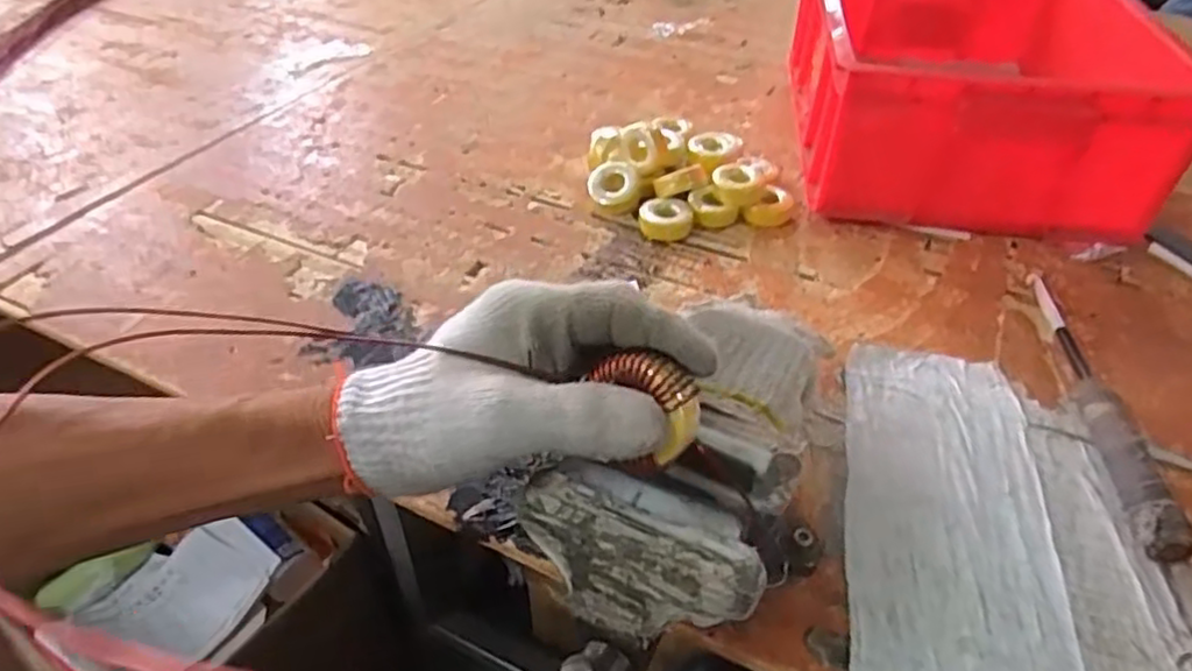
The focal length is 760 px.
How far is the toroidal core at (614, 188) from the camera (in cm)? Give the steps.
Edge pixels: (586, 188), (643, 188)
Physical size ≈ 5.3 cm
Size in the image = 643 - 586 = 57 px
Depth = focal length · physical size / size in the image = 760 · 5.3 / 57 = 70.7 cm
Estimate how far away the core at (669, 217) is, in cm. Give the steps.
Edge pixels: (637, 220), (694, 220)
Physical size ≈ 5.2 cm
Size in the image = 694 - 637 = 57 px
Depth = focal length · physical size / size in the image = 760 · 5.2 / 57 = 69.3 cm
